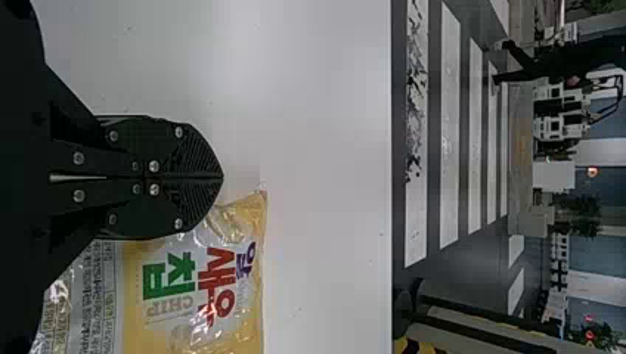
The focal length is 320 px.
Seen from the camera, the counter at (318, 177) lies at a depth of 0.37 m.
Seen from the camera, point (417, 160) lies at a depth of 2.47 m.
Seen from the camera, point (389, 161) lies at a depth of 0.50 m.
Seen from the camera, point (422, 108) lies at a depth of 2.56 m.
